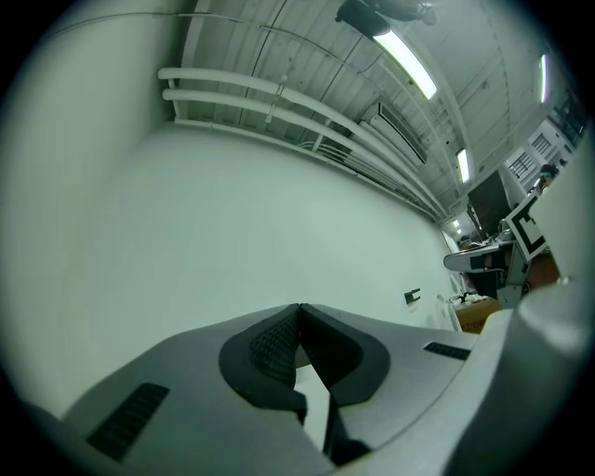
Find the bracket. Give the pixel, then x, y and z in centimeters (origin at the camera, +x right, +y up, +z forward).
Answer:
[410, 297], at (105.9, -57.4, 105.0)

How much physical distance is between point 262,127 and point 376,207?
5.599 ft

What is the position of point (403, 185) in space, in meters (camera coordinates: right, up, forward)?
(1.871, 0.902, 2.074)

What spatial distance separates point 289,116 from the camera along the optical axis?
3.384 ft

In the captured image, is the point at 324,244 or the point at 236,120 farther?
the point at 236,120

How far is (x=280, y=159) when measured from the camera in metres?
1.216

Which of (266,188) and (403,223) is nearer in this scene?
(266,188)

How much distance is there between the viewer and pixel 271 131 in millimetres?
1511

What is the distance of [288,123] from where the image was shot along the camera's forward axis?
1.438m

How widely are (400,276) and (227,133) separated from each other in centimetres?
216.3

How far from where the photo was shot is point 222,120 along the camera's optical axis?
125.6 cm

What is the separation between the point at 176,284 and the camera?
18.06 inches

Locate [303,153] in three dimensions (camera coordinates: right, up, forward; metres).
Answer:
(0.068, 0.944, 1.473)

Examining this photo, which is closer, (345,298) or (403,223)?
(345,298)

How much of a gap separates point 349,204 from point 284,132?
1.236 metres

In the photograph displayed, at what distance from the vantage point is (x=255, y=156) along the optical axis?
1.086m

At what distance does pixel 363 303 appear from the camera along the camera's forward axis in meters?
0.800

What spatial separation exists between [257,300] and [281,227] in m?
0.427
